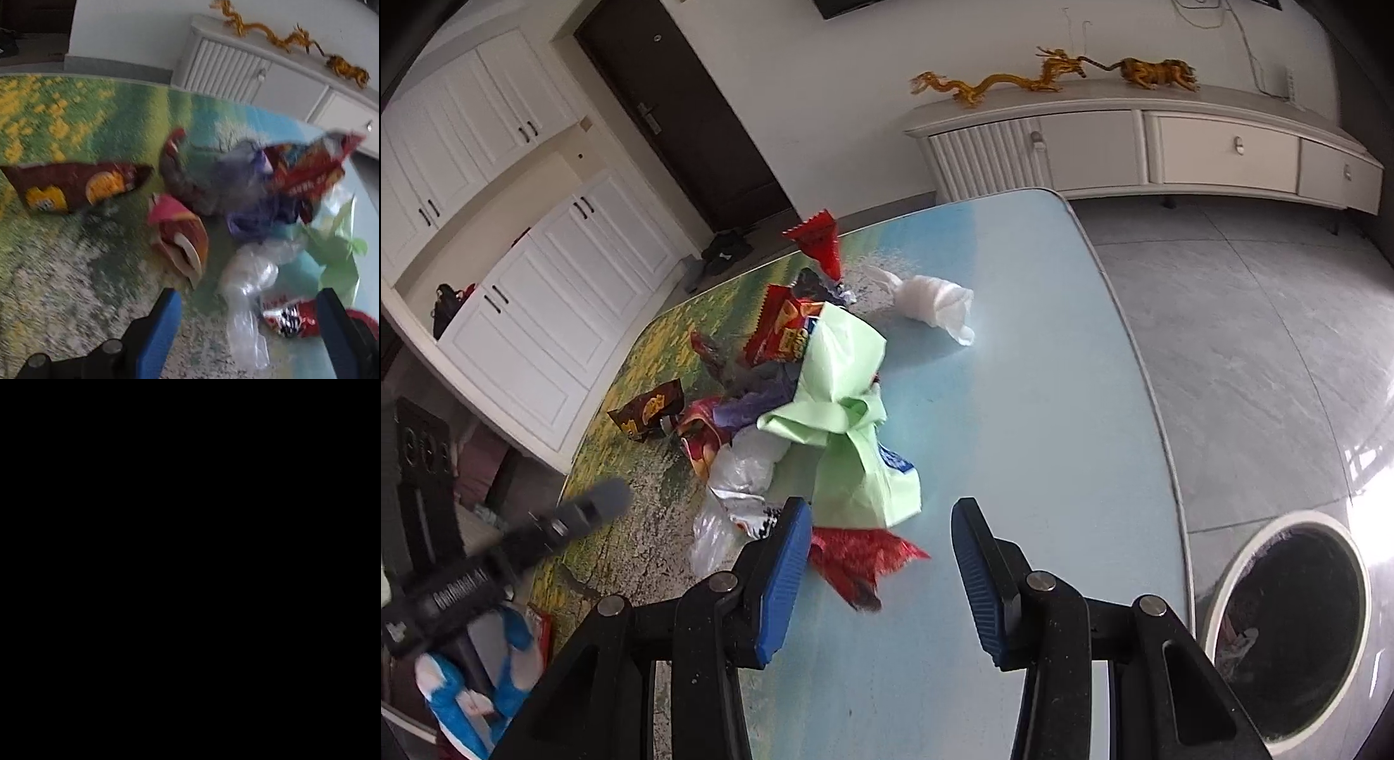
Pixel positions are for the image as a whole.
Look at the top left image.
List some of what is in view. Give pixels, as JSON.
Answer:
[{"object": "clear plastic bag", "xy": [248, 290]}]

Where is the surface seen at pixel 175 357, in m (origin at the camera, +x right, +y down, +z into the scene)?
(-0.013, 0.103, 0.147)

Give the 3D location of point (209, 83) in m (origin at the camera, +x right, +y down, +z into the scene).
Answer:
(0.067, -0.433, 1.066)

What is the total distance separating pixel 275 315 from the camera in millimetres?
164

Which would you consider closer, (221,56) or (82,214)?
(82,214)

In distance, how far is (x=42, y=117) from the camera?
27.0cm

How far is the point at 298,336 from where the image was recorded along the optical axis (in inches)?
6.51

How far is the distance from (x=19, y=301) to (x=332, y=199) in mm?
326

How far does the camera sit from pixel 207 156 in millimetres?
288

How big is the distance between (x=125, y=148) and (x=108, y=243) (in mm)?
108

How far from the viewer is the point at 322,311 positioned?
9.1 centimetres

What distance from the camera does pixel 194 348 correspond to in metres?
0.154

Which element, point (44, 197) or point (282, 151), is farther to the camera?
point (282, 151)

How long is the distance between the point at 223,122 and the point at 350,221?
209 mm

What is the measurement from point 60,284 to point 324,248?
19.7 centimetres

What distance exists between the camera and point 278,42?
105.2 cm

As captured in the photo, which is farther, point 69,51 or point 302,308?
point 69,51

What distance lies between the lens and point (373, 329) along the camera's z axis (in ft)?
0.497
